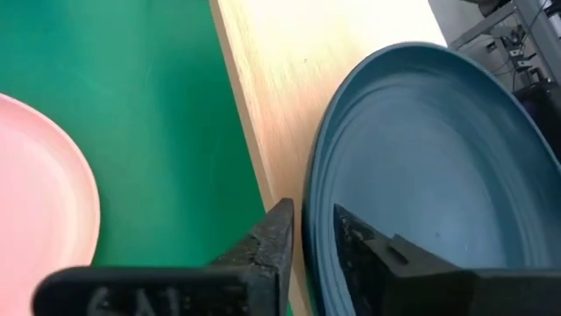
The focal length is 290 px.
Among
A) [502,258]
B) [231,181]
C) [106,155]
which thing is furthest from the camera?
[231,181]

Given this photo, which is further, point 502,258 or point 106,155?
point 106,155

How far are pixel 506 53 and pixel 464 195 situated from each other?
2.47 meters

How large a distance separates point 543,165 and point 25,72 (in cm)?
36.3

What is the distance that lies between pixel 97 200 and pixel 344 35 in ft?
0.67

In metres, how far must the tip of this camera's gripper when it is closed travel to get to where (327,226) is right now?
0.01

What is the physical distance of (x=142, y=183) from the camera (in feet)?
0.75

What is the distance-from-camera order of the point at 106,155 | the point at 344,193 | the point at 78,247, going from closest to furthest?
the point at 344,193
the point at 78,247
the point at 106,155

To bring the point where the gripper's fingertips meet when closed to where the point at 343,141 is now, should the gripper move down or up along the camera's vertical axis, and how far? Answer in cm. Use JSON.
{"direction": "up", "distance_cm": 2.7}

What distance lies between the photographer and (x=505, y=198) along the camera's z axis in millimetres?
173

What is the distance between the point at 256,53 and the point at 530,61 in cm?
255.4

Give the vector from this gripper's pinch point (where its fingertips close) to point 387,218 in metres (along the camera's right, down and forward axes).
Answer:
(0.042, 0.011, 0.032)

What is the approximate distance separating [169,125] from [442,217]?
22.0cm

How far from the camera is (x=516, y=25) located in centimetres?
196.9

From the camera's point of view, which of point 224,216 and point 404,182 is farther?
point 224,216

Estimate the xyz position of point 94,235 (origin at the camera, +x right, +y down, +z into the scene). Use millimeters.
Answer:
(-132, 54, 199)

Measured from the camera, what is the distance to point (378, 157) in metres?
0.15

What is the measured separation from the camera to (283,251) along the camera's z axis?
7.2cm

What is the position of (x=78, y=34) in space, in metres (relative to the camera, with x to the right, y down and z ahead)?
(-0.172, -0.105, 0.238)

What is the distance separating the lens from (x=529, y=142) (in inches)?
6.81

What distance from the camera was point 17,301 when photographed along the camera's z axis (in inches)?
6.88

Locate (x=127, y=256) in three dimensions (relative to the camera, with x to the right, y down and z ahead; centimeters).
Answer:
(-11.6, 7.3, 21.2)

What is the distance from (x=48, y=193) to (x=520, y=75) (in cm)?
259.3

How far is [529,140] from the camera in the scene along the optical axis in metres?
0.17

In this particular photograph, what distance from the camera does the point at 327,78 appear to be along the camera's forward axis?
0.15 meters

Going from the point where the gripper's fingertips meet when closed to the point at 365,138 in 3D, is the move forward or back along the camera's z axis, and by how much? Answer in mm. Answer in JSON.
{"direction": "forward", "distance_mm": 36}

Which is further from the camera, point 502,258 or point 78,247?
point 78,247
